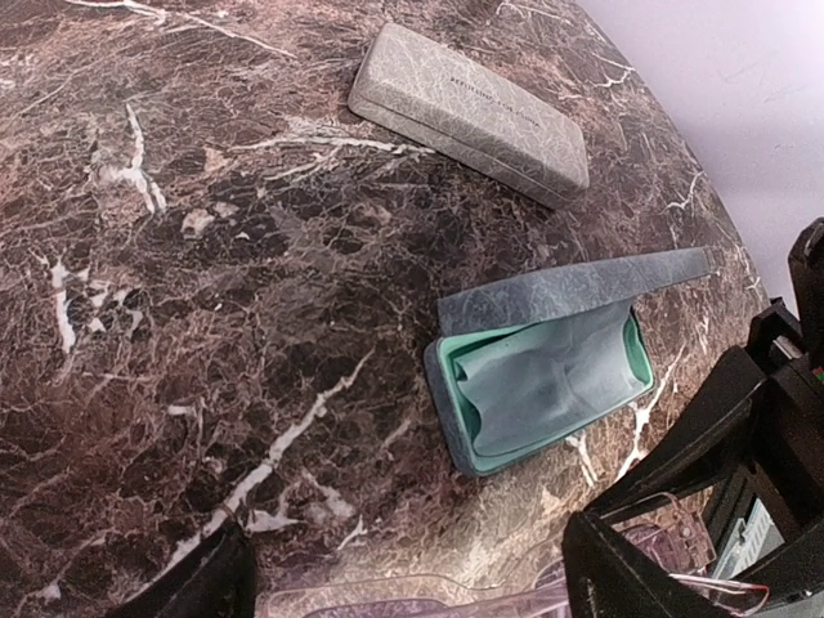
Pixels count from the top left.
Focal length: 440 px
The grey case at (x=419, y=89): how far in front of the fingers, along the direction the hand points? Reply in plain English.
Along where the gripper points, the separation between its tips and the grey case at (x=419, y=89) is 18.8 cm.
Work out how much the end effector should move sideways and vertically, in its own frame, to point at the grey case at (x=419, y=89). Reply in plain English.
Aligning the claw with the grey case at (x=419, y=89) in the gripper's own frame takes 0.6 cm to the right and 10.7 cm up.
